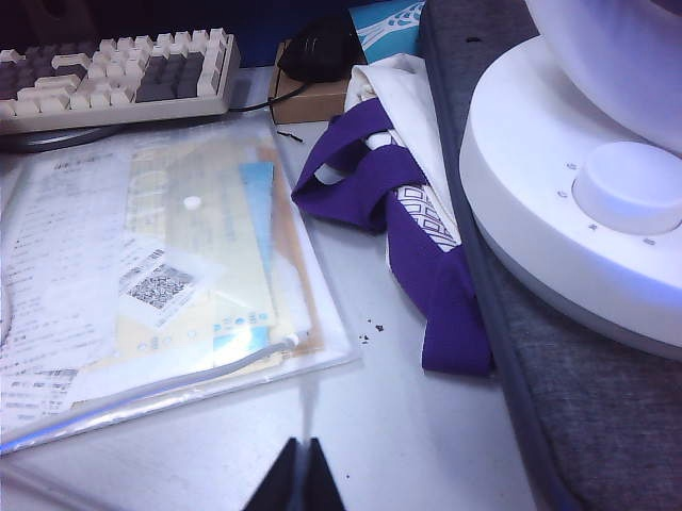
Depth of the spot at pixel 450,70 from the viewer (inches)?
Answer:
13.0 inches.
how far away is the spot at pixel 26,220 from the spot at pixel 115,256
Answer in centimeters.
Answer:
10.2 centimeters.
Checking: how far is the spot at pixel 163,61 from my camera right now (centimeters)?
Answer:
49.6 centimeters.
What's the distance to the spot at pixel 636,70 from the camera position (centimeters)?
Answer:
19.8 centimeters.
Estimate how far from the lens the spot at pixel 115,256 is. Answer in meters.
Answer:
0.316 meters.
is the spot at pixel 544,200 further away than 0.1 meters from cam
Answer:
Yes.
